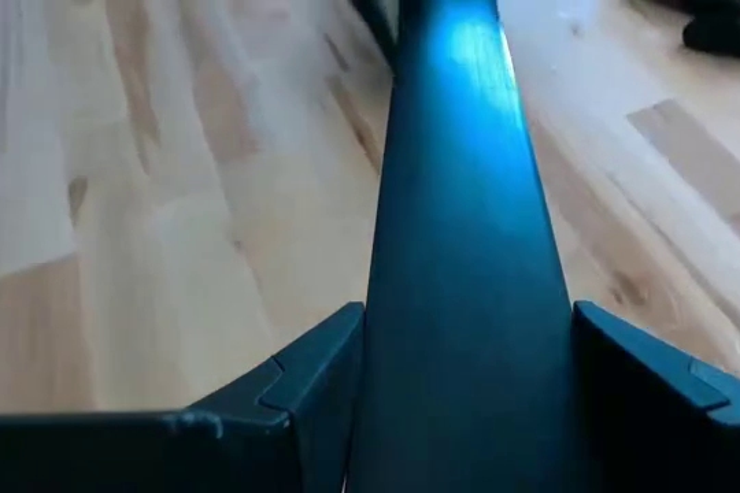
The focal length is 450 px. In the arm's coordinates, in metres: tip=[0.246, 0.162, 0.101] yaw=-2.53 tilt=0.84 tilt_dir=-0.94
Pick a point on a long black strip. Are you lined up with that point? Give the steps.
Long black strip: at (465, 423)
Spot straight below the gripper: (469, 322)
Error right in the picture ≈ -0.003 m
Error up in the picture ≈ -0.025 m
Picture right, in the arm's axes = (cos(yaw), sin(yaw)) = (cos(-2.53), sin(-2.53)) = (-0.819, -0.574)
Picture up, in the arm's axes = (-sin(yaw), cos(yaw)) = (0.574, -0.819)
Move = error right · picture right + error up · picture up = -0.003 · (-0.819, -0.574) + (-0.025) · (0.574, -0.819) = (-0.012, 0.022) m
Goal = tip + move = (0.246, 0.162) + (-0.012, 0.022) = (0.234, 0.184) m
Distance to move = √((-0.012)² + 0.022²) = 0.025 m
Lined up (within 0.02 m)? 0.025 ≥ 0.02, so no
